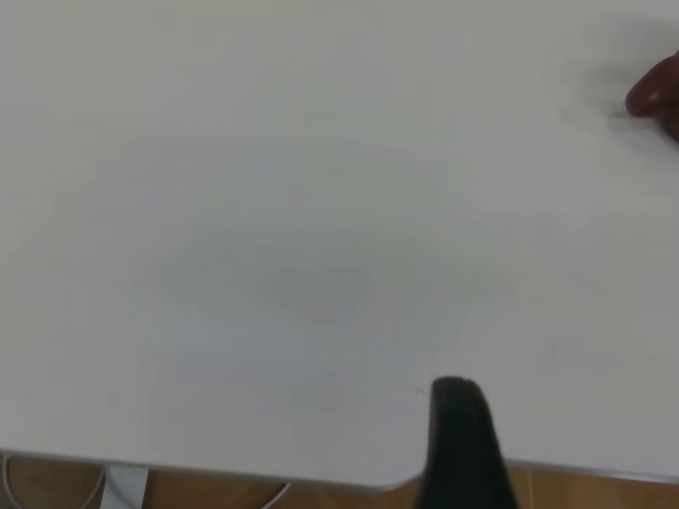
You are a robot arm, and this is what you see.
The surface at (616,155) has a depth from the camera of 481 mm.
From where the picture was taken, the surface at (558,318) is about 439 mm away.
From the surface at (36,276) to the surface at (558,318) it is 296 mm.
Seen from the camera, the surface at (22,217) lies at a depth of 432 mm.
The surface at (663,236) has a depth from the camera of 465 mm.
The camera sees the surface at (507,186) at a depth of 467 mm.
